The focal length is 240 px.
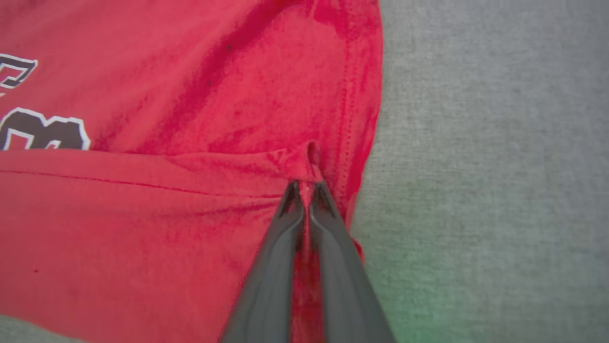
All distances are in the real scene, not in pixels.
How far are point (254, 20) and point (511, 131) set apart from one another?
13.3 centimetres

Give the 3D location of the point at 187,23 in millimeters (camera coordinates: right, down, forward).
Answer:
(-67, -84, 132)

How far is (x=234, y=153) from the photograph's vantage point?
10.7cm

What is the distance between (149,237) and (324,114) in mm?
96

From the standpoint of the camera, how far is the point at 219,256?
0.097 metres

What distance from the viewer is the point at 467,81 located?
4.20 inches

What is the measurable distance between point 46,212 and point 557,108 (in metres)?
0.248

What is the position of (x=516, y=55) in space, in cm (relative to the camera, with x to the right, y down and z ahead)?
(10.4, -5.5, 10.8)

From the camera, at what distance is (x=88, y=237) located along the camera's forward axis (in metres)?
0.105

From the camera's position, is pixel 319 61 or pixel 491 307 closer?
pixel 491 307

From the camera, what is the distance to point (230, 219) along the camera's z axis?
0.100 metres

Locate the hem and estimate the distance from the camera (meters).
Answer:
(346,127), 0.105 meters

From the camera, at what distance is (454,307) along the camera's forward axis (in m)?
0.085

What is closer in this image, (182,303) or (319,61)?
(182,303)

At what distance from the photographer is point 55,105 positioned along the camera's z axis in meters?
0.129

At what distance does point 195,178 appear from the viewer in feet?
0.343

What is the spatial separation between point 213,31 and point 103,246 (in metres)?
0.118
